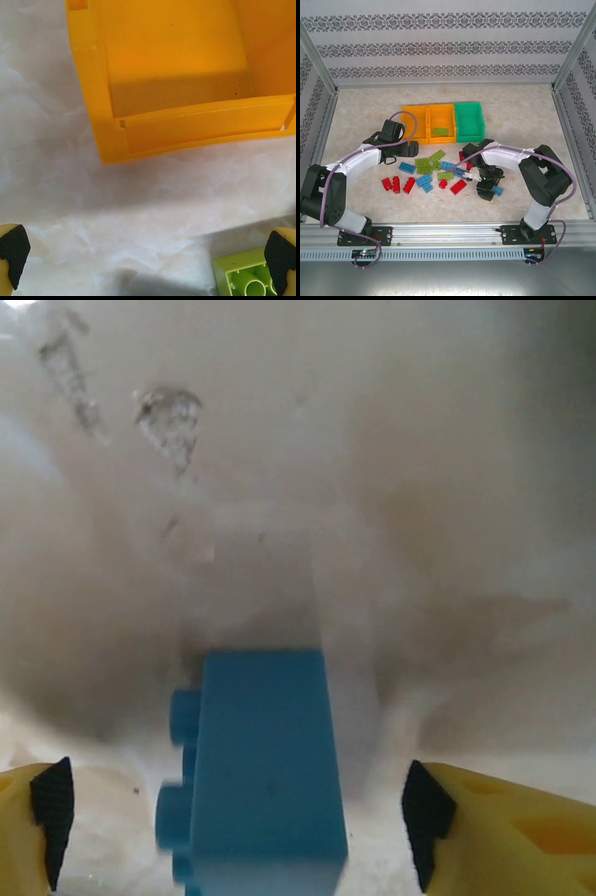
**Question:** Tell me the end-effector-frame translation to the light blue lego @ x=264, y=767. Reply in plain English.
**Answer:** In the tool frame, the light blue lego @ x=264, y=767 is offset from the fingertips by 0.3 cm right, 2.4 cm up and 2.0 cm back.

